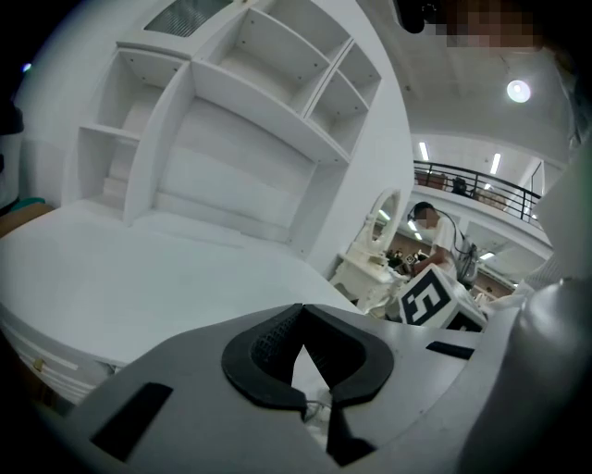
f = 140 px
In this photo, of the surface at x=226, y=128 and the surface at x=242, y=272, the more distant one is the surface at x=226, y=128.
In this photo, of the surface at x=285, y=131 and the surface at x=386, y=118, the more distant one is the surface at x=386, y=118.
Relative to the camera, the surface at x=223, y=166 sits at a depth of 54.2 centimeters.
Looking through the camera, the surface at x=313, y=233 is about 69.4 centimeters away.
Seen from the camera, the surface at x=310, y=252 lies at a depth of 68.8 centimeters.
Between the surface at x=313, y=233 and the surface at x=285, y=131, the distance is 49.2 centimeters.
